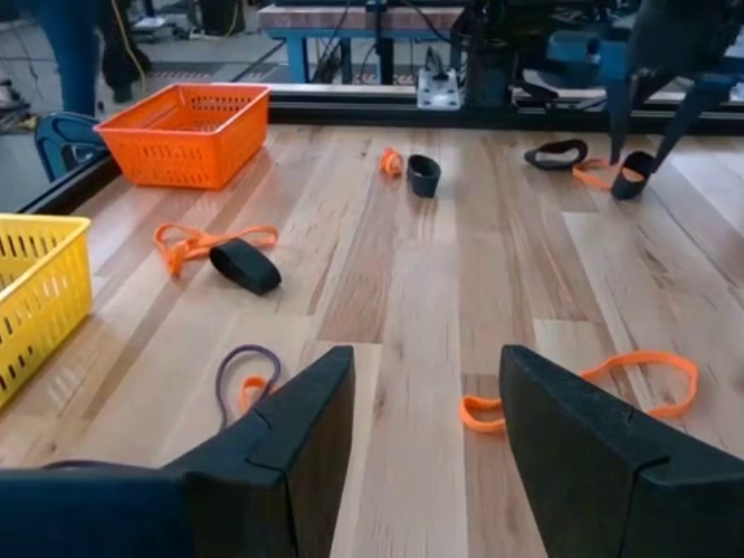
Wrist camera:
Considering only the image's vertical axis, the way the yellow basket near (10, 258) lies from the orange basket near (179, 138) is down.
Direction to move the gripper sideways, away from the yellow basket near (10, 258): right.
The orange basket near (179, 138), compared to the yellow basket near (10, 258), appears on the right side in the image.
